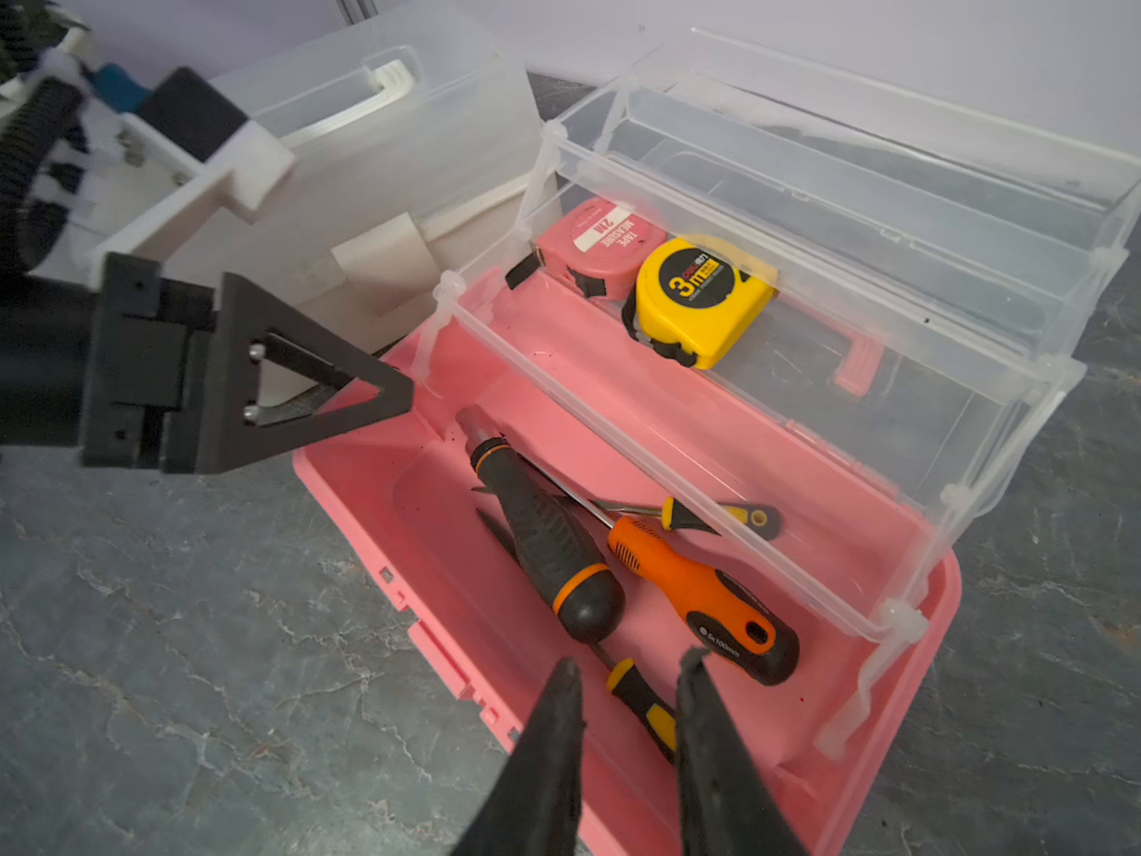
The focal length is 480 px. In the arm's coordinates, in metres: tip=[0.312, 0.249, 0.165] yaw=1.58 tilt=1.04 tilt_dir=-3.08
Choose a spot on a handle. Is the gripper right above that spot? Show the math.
Handle: at (627, 685)
Spot straight below the gripper: (654, 727)
Offset right in the image: about -0.012 m
Offset up in the image: about 0.016 m
Image right, in the arm's axes = (cos(yaw), sin(yaw)) = (cos(1.58), sin(1.58)) = (-0.009, 1.000)
Image up, in the arm's axes = (-sin(yaw), cos(yaw)) = (-1.000, -0.009)
Move = offset right * image right + offset up * image up = -0.012 * (-0.009, 1.000) + 0.016 * (-1.000, -0.009) = (-0.016, -0.012) m
New position = tip + move = (0.312, 0.249) + (-0.016, -0.012) = (0.296, 0.237) m
Distance to move = sqrt((-0.016)^2 + (-0.012)^2) = 0.02000 m
Lined up (within 0.02 m)? 0.02000 >= 0.02, so no
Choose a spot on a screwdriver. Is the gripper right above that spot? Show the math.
Screwdriver: at (570, 575)
Spot straight below the gripper: (654, 727)
Offset right in the image: about -0.036 m
Offset up in the image: about 0.056 m
Image right, in the arm's axes = (cos(yaw), sin(yaw)) = (cos(1.58), sin(1.58)) = (-0.009, 1.000)
Image up, in the arm's axes = (-sin(yaw), cos(yaw)) = (-1.000, -0.009)
Move = offset right * image right + offset up * image up = -0.036 * (-0.009, 1.000) + 0.056 * (-1.000, -0.009) = (-0.056, -0.037) m
New position = tip + move = (0.312, 0.249) + (-0.056, -0.037) = (0.256, 0.212) m
Distance to move = sqrt((-0.056)^2 + (-0.037)^2) = 0.067 m
Lined up (within 0.02 m)? 0.067 >= 0.02, so no
